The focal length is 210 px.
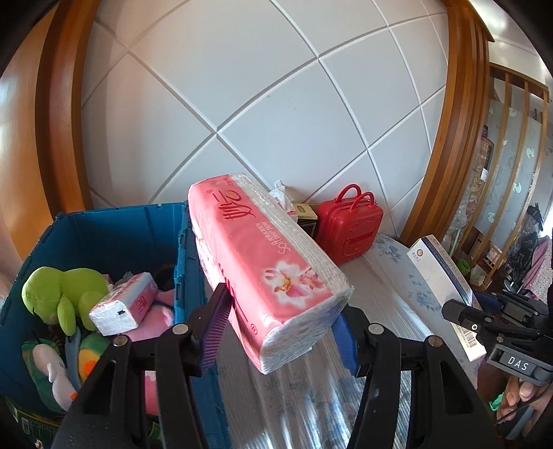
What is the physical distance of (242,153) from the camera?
64.2 centimetres

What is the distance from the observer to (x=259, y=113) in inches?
22.88

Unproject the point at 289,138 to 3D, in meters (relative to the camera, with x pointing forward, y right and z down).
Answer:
(0.663, 0.049, -0.317)

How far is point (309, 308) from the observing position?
7.9 centimetres

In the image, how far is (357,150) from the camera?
0.773 m

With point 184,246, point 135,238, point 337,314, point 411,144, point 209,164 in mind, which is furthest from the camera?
point 411,144

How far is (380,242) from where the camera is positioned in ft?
3.413

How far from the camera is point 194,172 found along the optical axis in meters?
0.623

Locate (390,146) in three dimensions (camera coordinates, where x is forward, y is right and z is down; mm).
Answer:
(802, 519, -389)

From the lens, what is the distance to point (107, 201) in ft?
1.817

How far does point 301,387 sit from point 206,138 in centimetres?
74.7

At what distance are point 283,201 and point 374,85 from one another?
1.962ft

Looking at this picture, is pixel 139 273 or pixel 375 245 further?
pixel 375 245

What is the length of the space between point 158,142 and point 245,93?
0.300 m

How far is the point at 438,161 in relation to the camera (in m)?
0.810

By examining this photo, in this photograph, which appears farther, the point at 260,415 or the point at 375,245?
the point at 375,245

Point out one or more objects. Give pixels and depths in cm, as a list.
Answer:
- open blue plastic crate (114, 238): 45.0 cm
- pink plastic-wrapped tissue pack (266, 266): 9.2 cm

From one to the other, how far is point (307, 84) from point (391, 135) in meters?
0.461
